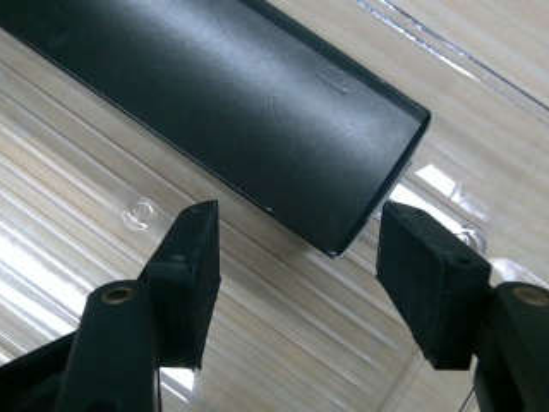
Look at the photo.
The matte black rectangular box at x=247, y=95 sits 0.103 m from the camera.
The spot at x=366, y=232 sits 0.157 m from the camera.
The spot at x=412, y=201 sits 0.161 m from the camera.
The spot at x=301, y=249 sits 0.154 m from the camera.
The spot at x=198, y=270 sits 0.074 m from the camera.
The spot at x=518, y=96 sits 0.170 m from the camera.
